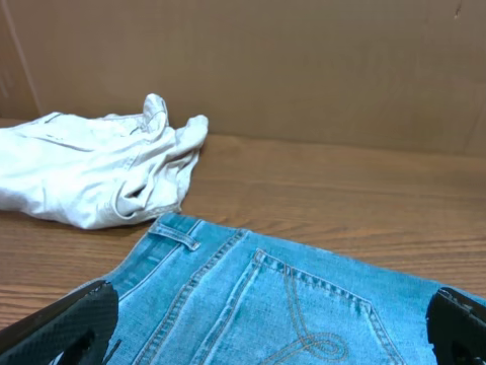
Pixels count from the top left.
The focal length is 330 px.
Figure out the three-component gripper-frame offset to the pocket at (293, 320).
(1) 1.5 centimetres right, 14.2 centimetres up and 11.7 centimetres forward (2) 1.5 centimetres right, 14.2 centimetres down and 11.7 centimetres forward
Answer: (2)
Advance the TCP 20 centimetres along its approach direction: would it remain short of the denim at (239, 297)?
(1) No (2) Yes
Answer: (1)
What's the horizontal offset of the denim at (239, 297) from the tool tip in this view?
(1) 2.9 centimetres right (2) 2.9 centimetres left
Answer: (2)
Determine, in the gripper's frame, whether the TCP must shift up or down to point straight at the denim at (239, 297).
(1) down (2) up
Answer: (1)
